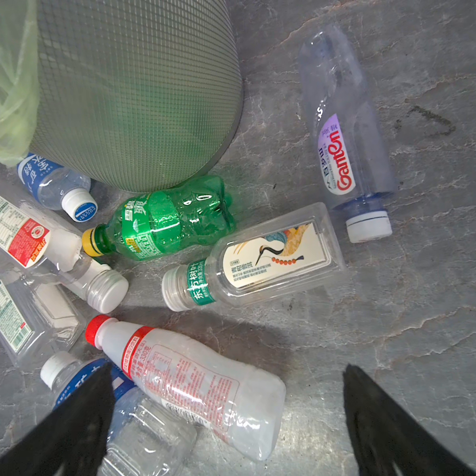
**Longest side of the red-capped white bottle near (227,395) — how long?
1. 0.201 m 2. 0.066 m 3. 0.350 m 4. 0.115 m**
1

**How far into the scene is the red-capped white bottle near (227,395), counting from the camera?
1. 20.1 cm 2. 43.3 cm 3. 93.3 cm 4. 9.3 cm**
1

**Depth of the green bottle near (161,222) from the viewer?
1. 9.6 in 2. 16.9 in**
1

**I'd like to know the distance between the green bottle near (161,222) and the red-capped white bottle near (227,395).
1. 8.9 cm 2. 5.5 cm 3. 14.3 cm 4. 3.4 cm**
3

